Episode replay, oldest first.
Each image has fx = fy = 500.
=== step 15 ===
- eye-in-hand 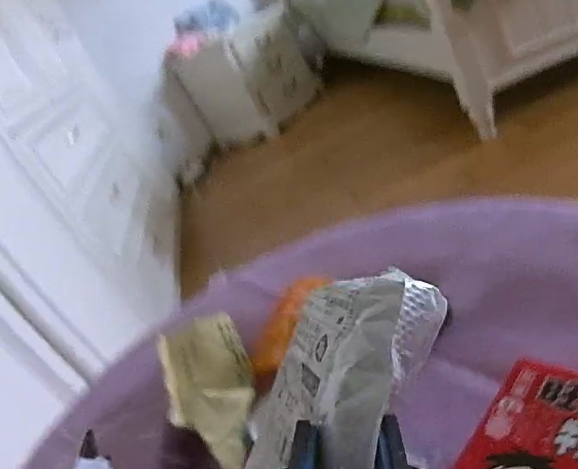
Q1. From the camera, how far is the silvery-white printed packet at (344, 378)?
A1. 0.12 m

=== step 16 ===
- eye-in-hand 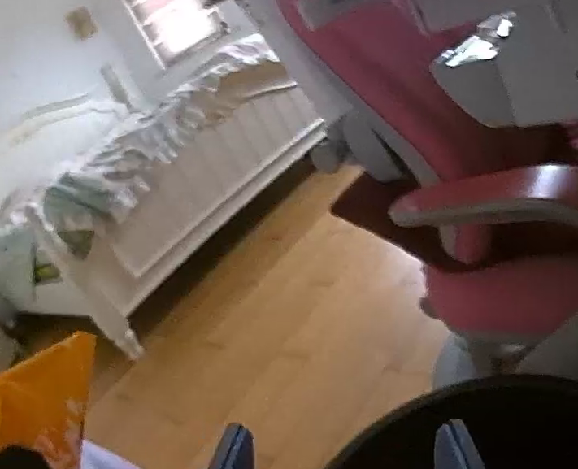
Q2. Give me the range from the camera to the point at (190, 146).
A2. 2.08 m

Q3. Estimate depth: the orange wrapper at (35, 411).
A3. 0.14 m

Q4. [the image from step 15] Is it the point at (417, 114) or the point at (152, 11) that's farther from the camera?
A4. the point at (152, 11)

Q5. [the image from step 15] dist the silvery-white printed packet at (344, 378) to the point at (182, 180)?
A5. 2.55 m

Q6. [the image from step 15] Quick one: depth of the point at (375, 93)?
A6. 2.44 m

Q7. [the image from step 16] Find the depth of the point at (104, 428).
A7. 1.52 m

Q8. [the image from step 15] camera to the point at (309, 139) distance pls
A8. 2.34 m

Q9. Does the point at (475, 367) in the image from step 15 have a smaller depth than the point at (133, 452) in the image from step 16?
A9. yep

